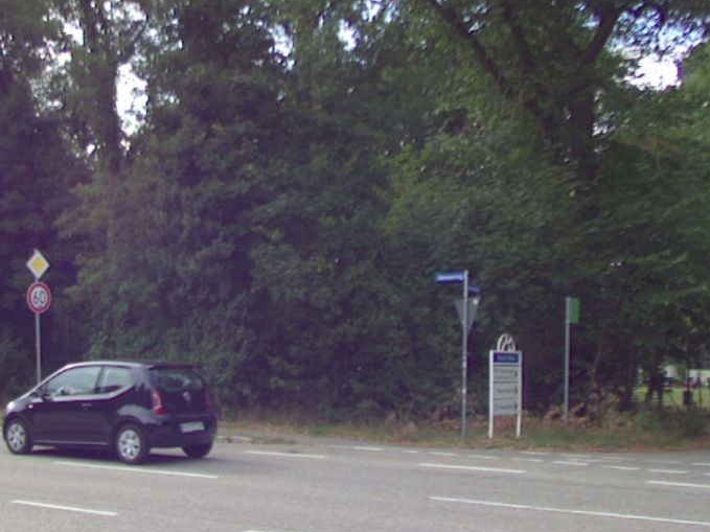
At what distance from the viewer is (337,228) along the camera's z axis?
24504mm

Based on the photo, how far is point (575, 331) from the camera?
26.5 meters

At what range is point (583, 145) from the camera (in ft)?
89.7

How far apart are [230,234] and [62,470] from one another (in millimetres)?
10682

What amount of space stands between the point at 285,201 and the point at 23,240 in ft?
51.8

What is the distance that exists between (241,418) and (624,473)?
498 centimetres

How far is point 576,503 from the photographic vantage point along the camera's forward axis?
1125 cm

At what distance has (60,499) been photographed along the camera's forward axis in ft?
34.4

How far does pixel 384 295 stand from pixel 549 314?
450cm

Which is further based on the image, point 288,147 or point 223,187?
point 288,147

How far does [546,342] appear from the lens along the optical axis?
29.2 metres

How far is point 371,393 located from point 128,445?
11.1 meters

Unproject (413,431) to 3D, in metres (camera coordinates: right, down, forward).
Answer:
(1.14, 3.27, 21.65)

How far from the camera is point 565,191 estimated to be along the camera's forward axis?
85.5 feet

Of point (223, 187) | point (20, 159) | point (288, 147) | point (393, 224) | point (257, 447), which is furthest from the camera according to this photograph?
point (20, 159)

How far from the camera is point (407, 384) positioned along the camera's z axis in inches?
1001

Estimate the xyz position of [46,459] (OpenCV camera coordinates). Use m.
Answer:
(-4.58, 2.82, 15.05)

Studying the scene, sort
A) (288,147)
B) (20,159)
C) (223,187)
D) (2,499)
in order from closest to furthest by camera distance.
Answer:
(2,499) → (223,187) → (288,147) → (20,159)

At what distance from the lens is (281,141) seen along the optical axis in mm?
25771

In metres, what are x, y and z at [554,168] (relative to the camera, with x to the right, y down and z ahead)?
(4.84, -2.32, 28.05)

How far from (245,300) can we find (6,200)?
13.0 metres

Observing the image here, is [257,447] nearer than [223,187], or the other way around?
[257,447]
